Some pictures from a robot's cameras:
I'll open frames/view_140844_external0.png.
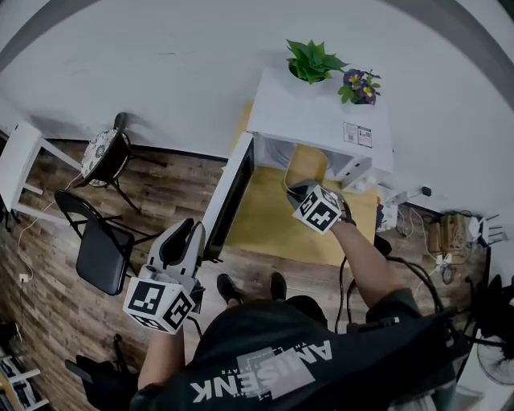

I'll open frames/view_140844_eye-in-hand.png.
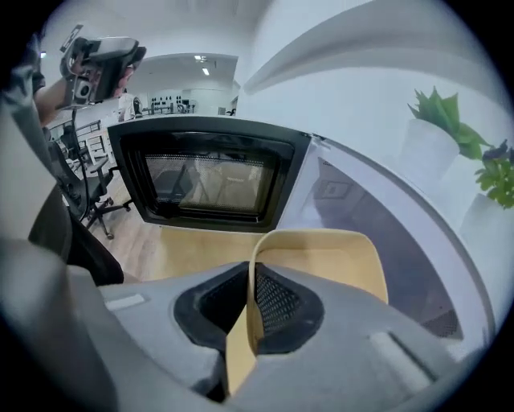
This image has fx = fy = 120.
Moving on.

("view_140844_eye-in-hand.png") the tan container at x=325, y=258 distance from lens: 14.0 centimetres
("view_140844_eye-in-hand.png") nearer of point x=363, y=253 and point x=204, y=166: point x=363, y=253
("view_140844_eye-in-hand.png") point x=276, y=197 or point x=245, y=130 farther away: point x=276, y=197
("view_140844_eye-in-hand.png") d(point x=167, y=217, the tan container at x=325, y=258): 33.4 centimetres
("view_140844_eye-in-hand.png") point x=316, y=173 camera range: 23.0 centimetres
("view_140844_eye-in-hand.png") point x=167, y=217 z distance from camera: 25.8 centimetres
